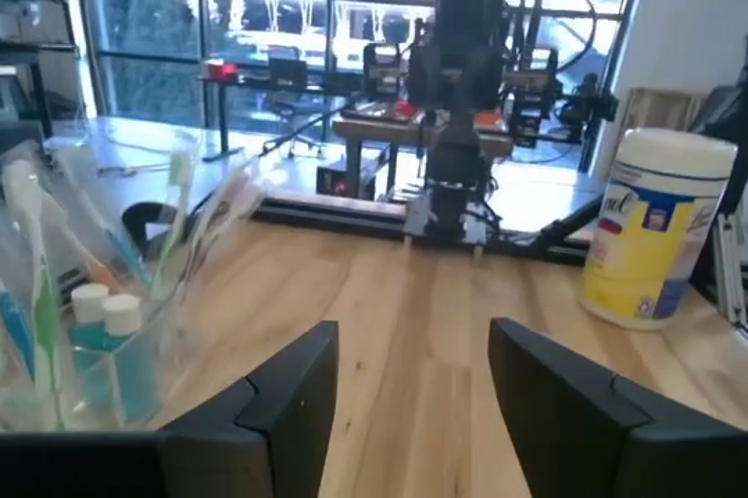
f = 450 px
Input: In tool terms, how much left/right and up/down until the tool tip points at the small blue bottle at [132, 347]?
Options: right by 7.2 inches; up by 4.5 inches | left by 7.2 inches; up by 4.5 inches | right by 7.2 inches; down by 4.5 inches | left by 7.2 inches; down by 4.5 inches
Output: left by 7.2 inches; down by 4.5 inches
Input: Would the gripper still be short of the toothbrush at [102, 275] after advancing 10 inches in the direction it points?
Options: No | Yes
Output: No
Input: From fingertips to the white cap at [122, 318], what's the distance?
Options: 17.5 inches | 10.4 inches
Output: 10.4 inches
Input: In gripper-forward terms, how far away is the small blue bottle at [132, 347] from the tips?
Options: 9.9 inches | 6.8 inches
Output: 6.8 inches
Input: How much left-right adjustment before the fingers are lined up with the toothbrush at [102, 275]?
Options: right by 8.5 inches | left by 8.5 inches
Output: left by 8.5 inches
